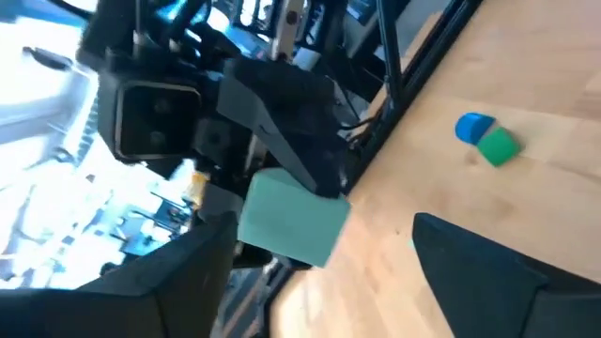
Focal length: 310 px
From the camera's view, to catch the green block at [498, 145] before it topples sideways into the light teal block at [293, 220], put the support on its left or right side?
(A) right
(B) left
B
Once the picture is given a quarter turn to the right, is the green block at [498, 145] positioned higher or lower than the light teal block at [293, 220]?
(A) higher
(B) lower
B
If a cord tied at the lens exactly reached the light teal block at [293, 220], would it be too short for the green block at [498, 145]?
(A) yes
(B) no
A
